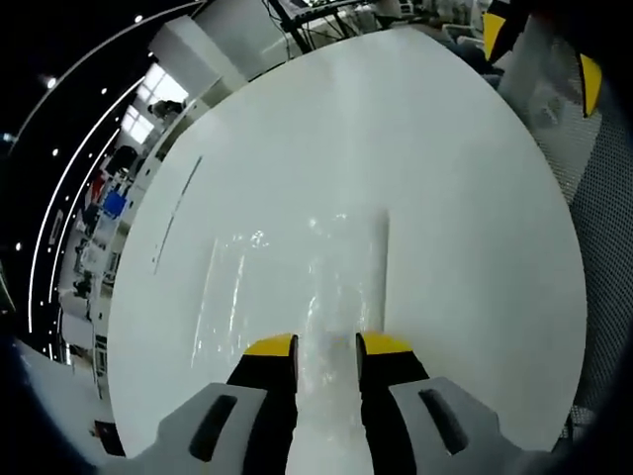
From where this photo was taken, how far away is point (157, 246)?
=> 34.7 centimeters
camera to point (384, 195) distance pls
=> 16.3 centimeters
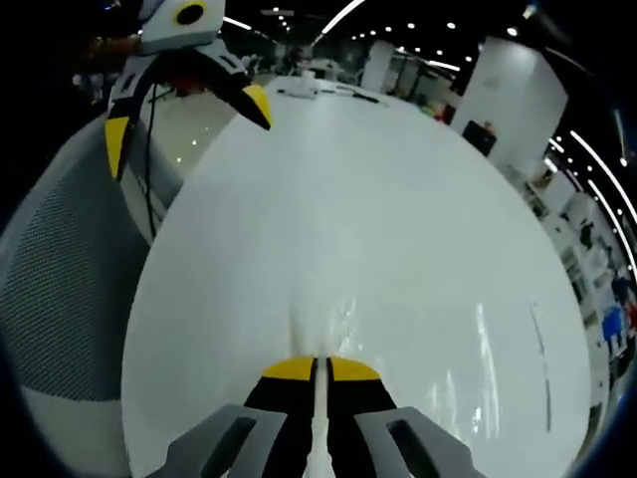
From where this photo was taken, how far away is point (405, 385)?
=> 14.8 centimeters
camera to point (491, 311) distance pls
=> 21.1 centimeters
